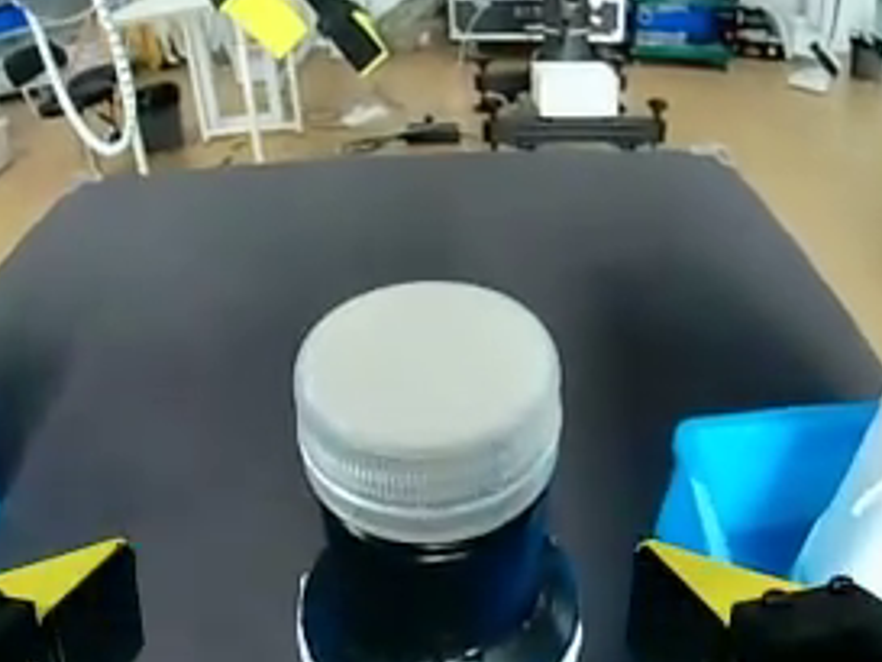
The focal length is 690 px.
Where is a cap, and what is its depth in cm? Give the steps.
Position in the image: (428, 382)
Edges: (298, 413), (560, 413)
Span in pixels = 560 - 298 = 262 px
True span: about 3.7 cm
Distance from the camera = focal length * true span / span in pixels = 690 * 3.7 / 262 = 9.7 cm
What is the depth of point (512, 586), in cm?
10.8
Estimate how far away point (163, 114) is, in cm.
262.2
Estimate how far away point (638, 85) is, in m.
3.199
